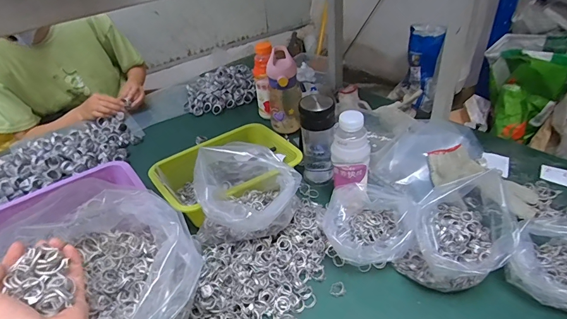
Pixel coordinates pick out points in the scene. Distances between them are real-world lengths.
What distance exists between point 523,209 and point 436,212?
19.3 centimetres

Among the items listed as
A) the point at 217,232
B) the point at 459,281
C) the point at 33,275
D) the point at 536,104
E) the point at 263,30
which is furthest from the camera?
the point at 263,30

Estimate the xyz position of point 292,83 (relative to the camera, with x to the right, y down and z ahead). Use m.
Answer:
(0.022, -0.175, 0.820)

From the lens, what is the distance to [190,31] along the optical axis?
82.50 inches

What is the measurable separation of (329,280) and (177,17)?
1859 millimetres

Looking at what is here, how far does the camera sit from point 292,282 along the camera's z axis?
0.56m

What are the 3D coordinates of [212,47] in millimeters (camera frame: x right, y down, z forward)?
(-433, -690, 2208)

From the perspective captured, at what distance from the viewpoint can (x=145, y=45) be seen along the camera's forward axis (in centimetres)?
201.7

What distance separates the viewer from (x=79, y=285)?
1.075 feet

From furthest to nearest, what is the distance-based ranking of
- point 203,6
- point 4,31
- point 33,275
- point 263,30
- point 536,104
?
1. point 263,30
2. point 203,6
3. point 536,104
4. point 33,275
5. point 4,31

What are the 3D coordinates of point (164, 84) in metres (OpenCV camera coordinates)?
(-0.715, -0.449, 2.180)

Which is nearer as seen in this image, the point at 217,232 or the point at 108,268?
the point at 108,268

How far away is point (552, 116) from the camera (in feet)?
4.57

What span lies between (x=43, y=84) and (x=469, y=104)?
1.71 m

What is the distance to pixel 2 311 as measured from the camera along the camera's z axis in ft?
0.86

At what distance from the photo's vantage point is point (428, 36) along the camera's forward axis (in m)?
2.18

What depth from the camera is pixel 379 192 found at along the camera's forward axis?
0.61 m

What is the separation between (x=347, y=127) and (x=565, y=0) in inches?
69.73

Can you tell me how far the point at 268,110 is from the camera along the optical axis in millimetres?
954

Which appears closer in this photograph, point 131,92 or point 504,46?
point 131,92

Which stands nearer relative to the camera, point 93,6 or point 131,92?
point 93,6

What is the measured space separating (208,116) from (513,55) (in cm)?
130.0

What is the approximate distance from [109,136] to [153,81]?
133.1cm
